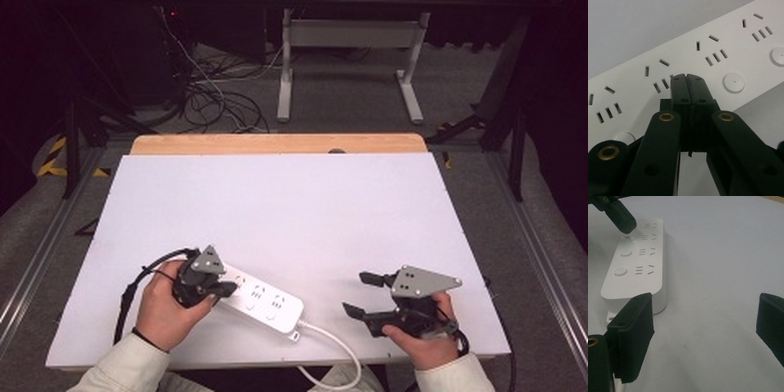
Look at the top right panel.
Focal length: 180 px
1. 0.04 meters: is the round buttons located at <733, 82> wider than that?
no
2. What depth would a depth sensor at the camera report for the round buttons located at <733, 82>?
roughly 0.12 meters
